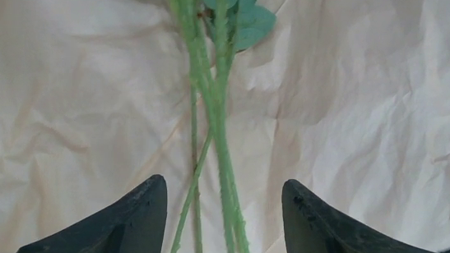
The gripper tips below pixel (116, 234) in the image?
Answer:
No.
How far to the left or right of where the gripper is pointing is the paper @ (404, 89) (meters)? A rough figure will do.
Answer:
Around 0.15 meters to the right.
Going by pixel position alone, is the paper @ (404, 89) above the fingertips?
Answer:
Yes.
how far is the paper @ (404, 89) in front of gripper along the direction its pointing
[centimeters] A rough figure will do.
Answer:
The paper @ (404, 89) is 14 centimeters ahead.
